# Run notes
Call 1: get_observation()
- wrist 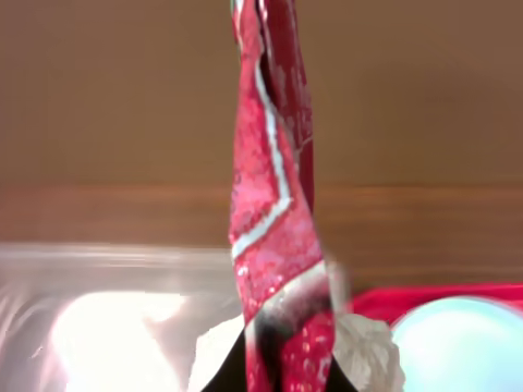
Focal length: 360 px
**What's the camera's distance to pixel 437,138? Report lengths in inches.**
12.5 in

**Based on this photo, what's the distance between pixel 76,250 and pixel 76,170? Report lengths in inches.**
3.4 in

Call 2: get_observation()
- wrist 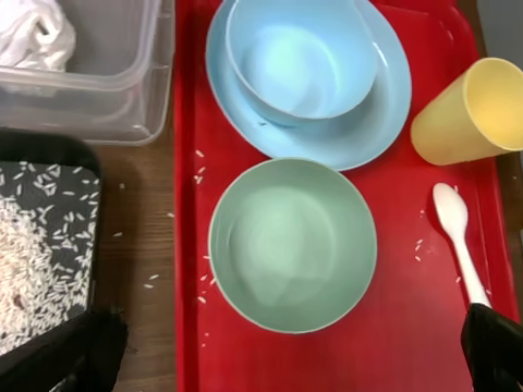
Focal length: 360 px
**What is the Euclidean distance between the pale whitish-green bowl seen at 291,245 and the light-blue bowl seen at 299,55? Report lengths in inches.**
6.7 in

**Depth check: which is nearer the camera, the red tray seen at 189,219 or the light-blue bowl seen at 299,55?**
the red tray

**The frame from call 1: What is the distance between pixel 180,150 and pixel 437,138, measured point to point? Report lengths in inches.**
9.5 in

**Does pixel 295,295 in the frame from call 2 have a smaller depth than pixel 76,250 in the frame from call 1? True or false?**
true

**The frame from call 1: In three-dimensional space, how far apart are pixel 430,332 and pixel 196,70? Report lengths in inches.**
11.9 in

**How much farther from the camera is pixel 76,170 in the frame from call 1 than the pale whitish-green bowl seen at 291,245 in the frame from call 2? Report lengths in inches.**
3.7 in

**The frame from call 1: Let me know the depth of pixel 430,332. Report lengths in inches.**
12.4 in

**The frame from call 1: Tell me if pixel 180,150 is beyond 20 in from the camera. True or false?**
false

